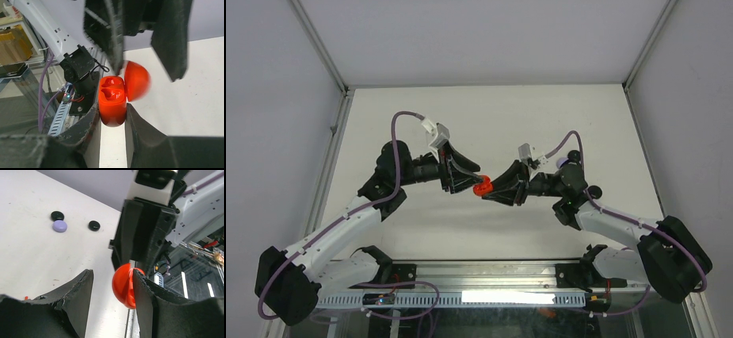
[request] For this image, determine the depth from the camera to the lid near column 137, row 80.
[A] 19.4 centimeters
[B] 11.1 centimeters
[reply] [B]
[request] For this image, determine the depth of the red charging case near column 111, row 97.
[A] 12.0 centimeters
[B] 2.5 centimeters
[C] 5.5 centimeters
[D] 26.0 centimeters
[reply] [A]
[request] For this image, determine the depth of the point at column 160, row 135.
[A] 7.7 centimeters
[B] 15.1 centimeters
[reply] [A]
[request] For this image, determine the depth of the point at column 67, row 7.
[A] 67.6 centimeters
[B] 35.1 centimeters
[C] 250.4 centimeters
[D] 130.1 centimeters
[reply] [A]
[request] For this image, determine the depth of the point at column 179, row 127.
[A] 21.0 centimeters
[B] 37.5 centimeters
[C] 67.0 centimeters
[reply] [B]
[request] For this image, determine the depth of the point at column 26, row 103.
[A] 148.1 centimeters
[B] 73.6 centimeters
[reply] [B]
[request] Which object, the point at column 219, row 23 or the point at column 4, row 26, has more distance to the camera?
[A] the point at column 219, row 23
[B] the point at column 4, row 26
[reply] [B]
